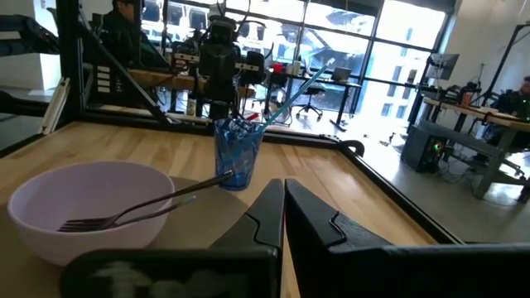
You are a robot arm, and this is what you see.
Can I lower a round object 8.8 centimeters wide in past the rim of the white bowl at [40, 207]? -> yes
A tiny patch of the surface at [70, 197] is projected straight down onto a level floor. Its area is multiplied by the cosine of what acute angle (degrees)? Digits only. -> 67
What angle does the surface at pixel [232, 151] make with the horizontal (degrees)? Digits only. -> 83
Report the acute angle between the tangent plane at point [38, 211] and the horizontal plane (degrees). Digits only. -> 70
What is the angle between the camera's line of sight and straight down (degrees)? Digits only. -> 70
